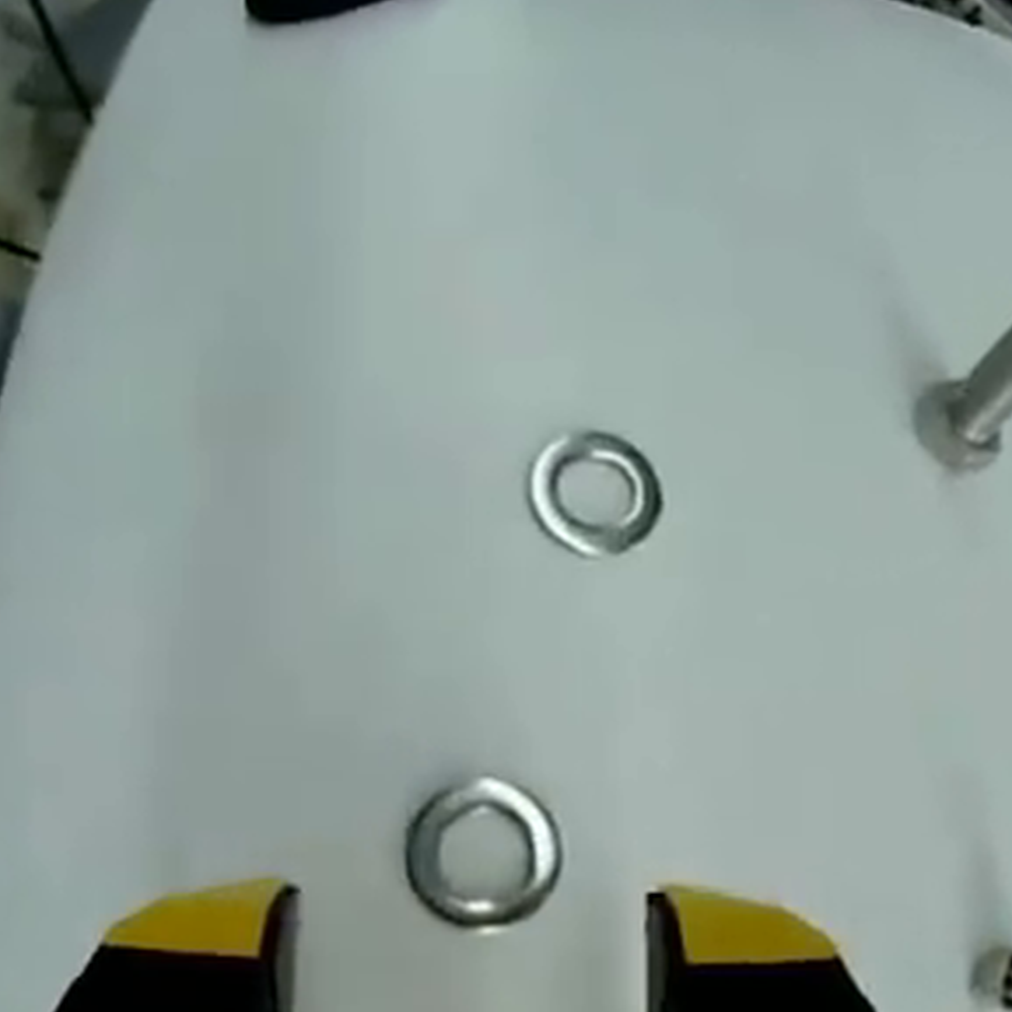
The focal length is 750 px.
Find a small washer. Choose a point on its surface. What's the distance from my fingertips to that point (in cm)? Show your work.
Where the fingertips would meet: at (463, 913), depth ~ 12.5 cm
Small washer: at (488, 793), depth ~ 16.3 cm
Forward = object depth - fingertip depth = 16.3 - 12.5 = 3.8 cm
Right of the fingertips ~ 0.7 cm
Down from the fingertips ~ -1.2 cm
Distance = sqrt(forward**2 + right**2 + down**2) = sqrt(3.8**2 + 0.7**2 + (-1.2)**2) = 4.0 cm
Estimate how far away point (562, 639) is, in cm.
17.7
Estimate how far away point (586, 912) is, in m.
0.153
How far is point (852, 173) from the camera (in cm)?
24.6
